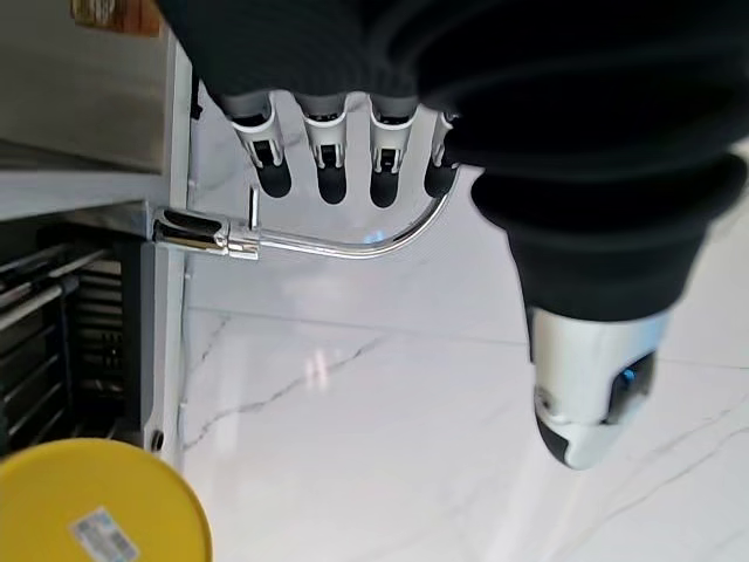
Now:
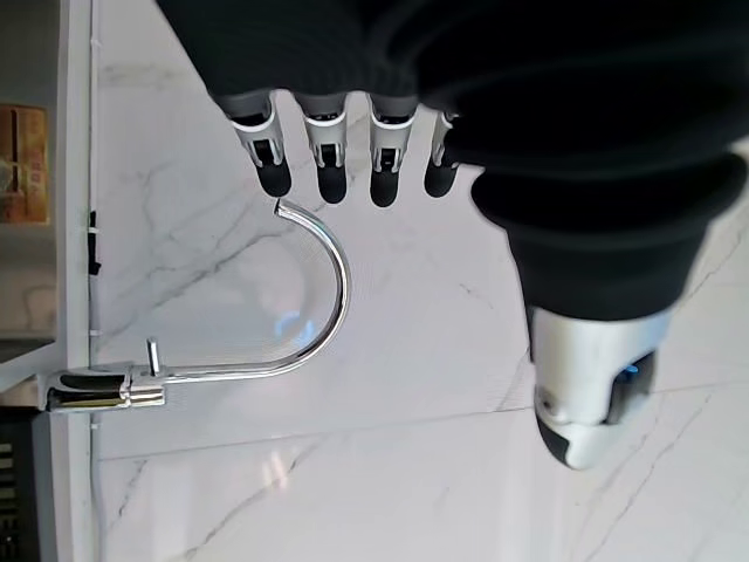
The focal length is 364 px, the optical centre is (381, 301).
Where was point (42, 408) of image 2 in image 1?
[149, 237]
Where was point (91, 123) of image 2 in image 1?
out of view
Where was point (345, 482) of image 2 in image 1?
[403, 379]
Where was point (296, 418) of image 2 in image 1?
[367, 309]
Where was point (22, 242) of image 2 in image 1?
[134, 61]
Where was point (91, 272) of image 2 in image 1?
[193, 115]
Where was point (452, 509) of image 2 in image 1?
[498, 428]
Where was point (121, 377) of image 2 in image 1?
[218, 224]
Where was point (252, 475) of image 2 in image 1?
[319, 352]
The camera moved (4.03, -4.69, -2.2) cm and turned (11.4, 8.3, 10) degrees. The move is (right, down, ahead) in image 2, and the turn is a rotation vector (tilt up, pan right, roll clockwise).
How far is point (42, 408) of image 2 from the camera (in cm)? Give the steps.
In image 1: (149, 237)
Lens distortion: small
Corrected for the turn = (149, 237) rotated by (-11.4, -8.3, -10) degrees = (66, 357)
Shift in y = 357 - 408 = -51 px
Pixels from centre = 357 - 301 = 56 px
Depth = (focal length × move down - pixels from centre × move ahead) / shift = (364 × (-4.69) - 56 × (-2.2)) / (-51) = (-1707.16 - (-123.2)) / (-51) = -1583.96 / (-51) = 31.1 cm
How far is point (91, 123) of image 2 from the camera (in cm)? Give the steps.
In image 1: out of view, so can't triangulate
Depth ≈ 43.1 cm
